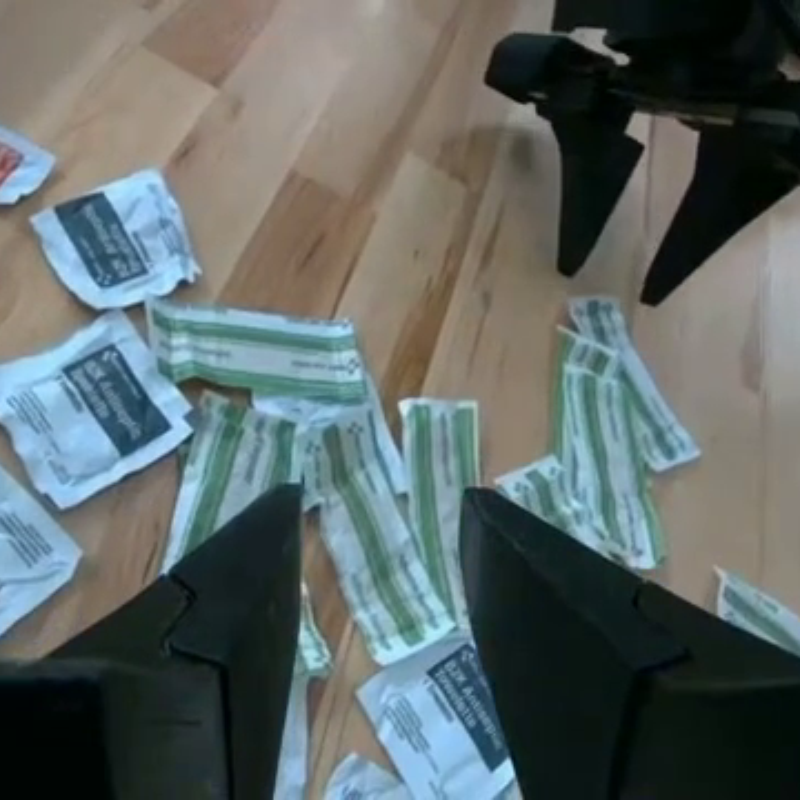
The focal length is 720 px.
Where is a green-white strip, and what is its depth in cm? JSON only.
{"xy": [665, 441], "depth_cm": 32.8}
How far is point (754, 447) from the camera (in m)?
0.352
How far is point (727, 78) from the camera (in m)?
0.283
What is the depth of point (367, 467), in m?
0.263
